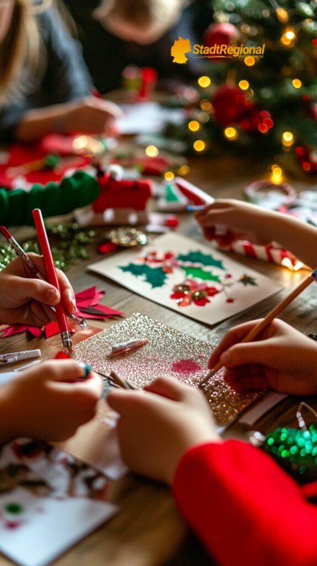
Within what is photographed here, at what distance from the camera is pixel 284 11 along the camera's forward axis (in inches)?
48.5

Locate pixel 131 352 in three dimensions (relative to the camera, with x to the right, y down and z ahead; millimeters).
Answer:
(-36, 92, 741)

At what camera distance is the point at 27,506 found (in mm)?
512

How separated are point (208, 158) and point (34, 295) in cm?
88

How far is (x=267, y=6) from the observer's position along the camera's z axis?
1.26 meters

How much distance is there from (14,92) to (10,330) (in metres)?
1.13

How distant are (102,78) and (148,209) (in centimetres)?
154

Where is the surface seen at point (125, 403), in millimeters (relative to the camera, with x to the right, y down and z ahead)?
(-34, 123, 571)

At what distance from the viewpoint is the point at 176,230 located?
1121mm

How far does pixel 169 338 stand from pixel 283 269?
0.31 metres

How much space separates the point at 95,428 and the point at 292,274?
51 cm

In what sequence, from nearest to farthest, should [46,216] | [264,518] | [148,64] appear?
[264,518]
[46,216]
[148,64]

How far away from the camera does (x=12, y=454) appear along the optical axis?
0.56m

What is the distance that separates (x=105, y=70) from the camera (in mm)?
2498

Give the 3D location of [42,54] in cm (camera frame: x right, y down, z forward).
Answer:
(-37, -73, 178)

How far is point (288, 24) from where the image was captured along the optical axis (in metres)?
1.25

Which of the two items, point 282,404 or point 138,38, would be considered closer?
point 282,404

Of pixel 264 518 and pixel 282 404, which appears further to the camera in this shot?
pixel 282 404

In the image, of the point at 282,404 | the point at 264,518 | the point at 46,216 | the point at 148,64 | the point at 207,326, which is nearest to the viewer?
the point at 264,518

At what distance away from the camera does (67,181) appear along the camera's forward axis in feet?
3.56

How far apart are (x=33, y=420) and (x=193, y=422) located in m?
0.16

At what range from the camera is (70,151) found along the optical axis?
145 centimetres

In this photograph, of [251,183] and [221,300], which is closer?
[221,300]
